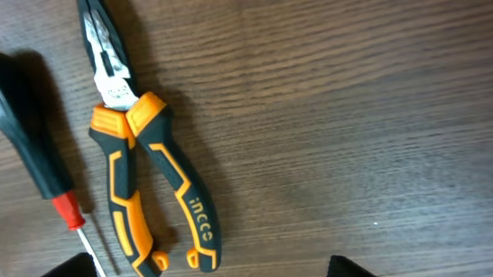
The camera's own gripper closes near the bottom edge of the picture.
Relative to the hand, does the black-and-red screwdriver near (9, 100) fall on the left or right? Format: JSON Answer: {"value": "left"}
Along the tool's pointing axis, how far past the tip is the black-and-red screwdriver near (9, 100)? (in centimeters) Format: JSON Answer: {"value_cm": 6.3}
